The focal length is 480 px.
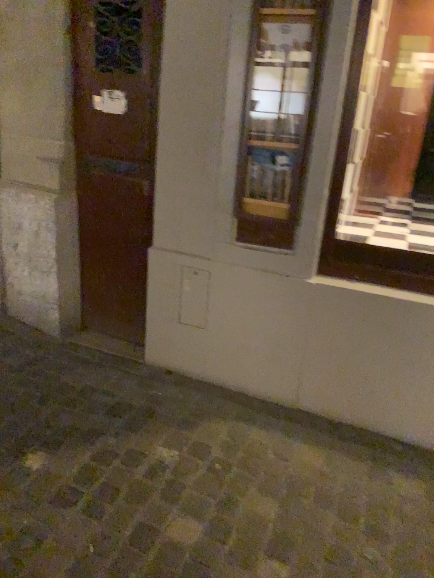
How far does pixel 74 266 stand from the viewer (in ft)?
8.73

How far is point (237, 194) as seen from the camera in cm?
204

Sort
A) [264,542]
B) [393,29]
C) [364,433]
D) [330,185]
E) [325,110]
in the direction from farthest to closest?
[393,29] → [364,433] → [330,185] → [325,110] → [264,542]

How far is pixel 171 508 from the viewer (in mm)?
1645

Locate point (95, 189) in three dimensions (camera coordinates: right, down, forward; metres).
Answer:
(-0.63, -0.48, 2.49)

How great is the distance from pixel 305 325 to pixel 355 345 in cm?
22

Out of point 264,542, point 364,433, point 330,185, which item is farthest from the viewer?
point 364,433

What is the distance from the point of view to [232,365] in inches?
89.6

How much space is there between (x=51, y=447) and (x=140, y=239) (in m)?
1.07

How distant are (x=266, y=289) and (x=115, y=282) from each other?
921 millimetres

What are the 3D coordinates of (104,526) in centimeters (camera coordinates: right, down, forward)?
(-36, 79, 156)

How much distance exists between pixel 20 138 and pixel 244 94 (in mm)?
1316

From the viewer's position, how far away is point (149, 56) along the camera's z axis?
2148mm

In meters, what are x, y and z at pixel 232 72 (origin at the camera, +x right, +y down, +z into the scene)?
(0.07, -0.83, 1.90)

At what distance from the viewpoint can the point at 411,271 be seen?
1.97 meters

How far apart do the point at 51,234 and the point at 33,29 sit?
3.24 feet

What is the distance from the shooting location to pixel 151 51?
2.14 m

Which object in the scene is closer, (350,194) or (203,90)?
(203,90)

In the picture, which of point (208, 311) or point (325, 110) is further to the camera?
point (208, 311)

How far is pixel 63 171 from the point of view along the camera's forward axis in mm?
2432

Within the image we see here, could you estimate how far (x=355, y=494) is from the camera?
1.76 m

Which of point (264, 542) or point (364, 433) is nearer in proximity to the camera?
point (264, 542)

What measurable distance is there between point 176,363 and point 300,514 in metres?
0.97
